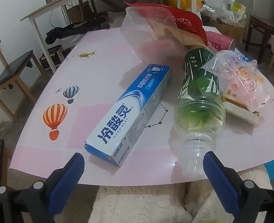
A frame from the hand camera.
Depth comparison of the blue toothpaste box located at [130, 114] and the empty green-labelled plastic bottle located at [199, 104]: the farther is the blue toothpaste box.
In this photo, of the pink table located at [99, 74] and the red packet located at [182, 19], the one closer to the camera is the red packet.
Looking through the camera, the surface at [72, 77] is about 423 mm away.
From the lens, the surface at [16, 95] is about 1262 mm away.
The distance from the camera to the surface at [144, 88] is 240 mm.
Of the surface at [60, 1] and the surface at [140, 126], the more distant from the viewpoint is the surface at [60, 1].
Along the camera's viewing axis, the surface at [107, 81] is 376 mm out.
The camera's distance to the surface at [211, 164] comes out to 90 mm.
